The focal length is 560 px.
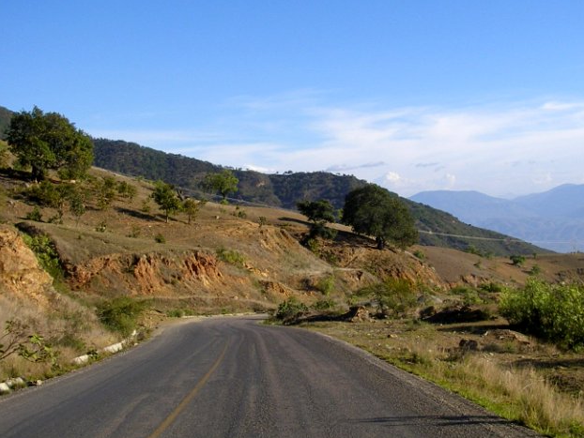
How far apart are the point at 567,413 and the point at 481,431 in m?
2.05

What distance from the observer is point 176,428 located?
839 centimetres

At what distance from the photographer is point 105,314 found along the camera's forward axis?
29065 millimetres

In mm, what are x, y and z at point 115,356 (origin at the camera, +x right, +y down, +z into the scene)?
(-6227, 4930, 20222)

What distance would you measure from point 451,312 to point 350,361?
749 inches

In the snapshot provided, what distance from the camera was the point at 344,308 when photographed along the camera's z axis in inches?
1810

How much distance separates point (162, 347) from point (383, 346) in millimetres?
8839

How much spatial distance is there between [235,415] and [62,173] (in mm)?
72550

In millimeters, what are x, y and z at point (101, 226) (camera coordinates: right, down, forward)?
(-22017, 977, 67116)

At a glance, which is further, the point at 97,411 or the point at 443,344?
the point at 443,344

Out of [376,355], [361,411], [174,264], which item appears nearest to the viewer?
[361,411]

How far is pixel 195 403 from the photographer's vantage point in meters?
10.3

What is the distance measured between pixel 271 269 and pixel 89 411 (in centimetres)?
6321

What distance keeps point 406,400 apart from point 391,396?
44cm

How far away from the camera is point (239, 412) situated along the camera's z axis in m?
9.47

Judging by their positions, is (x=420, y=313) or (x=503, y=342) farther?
(x=420, y=313)

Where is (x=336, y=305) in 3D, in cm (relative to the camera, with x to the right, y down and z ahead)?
(391, 753, 4829)

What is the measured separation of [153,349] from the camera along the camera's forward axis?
2202cm

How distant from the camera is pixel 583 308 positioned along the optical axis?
66.2ft

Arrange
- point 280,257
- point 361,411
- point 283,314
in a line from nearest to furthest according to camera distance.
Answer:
point 361,411 < point 283,314 < point 280,257

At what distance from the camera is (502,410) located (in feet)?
31.7

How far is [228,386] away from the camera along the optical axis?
12184 millimetres

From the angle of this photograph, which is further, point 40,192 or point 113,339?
point 40,192
